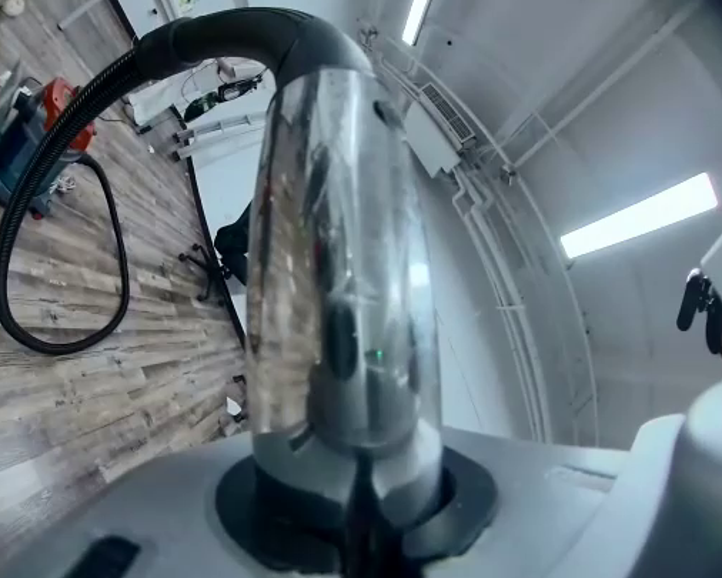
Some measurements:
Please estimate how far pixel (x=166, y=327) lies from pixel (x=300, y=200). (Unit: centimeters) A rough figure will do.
Roughly 147 centimeters.
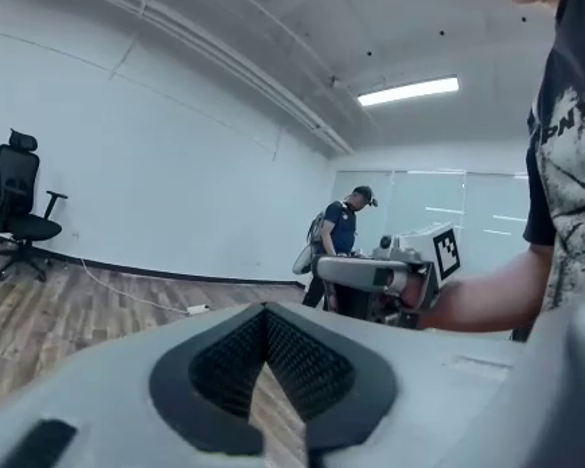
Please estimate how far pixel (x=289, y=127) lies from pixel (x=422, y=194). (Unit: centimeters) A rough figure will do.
Roughly 235 centimeters.
